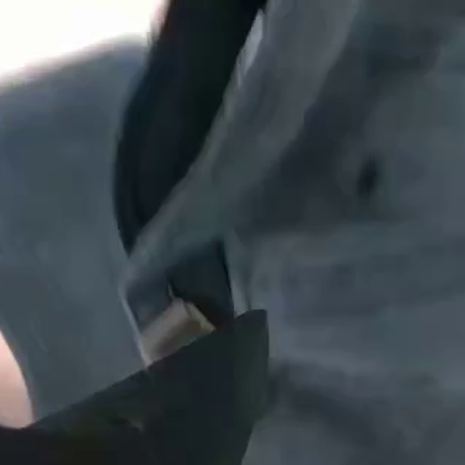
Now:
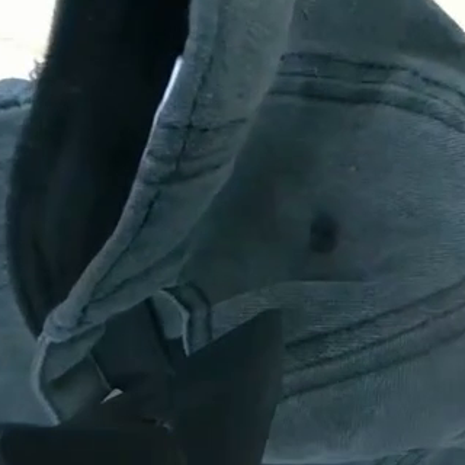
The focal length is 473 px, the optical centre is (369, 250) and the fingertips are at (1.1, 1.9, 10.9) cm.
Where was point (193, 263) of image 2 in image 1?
[260, 206]
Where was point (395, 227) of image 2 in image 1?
[433, 179]
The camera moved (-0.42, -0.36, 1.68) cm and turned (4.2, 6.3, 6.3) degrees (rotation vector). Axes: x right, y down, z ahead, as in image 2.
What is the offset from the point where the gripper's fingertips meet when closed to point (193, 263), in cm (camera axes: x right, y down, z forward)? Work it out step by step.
In image 1: (260, 206)
Lens distortion: small
Corrected for the turn = (260, 206) rotated by (-4.2, -6.3, -6.3) degrees = (202, 255)
Parallax in x = 202 - 193 = 9 px, too small to triangulate
Depth ≈ 10.1 cm
Right of the camera = (x - centre x) × depth / focal length = (193 - 369) × 10.1 / 473 = -3.8 cm
Down from the camera = (y - centre y) × depth / focal length = (263 - 250) × 10.1 / 473 = 0.3 cm
From the fingertips = (right, down, depth) - fingertips = (-3.8, 0.3, 10.1) - (1.1, 1.9, 10.9) = (-4.9, -1.6, -0.8) cm
Would closing now pinch that exact spot? maybe
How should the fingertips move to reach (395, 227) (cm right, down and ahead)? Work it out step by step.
In image 1: (433, 179)
Lens distortion: small, but the point shifts too little to triangulate reliably
Depth ≈ 10.3 cm
Right of the camera = (x - centre x) × depth / focal length = (395 - 369) × 10.3 / 473 = 0.6 cm
Down from the camera = (y - centre y) × depth / focal length = (227 - 250) × 10.3 / 473 = -0.5 cm
From the fingertips = (right, down, depth) - fingertips = (0.6, -0.5, 10.3) - (1.1, 1.9, 10.9) = (-0.5, -2.4, -0.6) cm
Would closing now pinch that exact spot? no
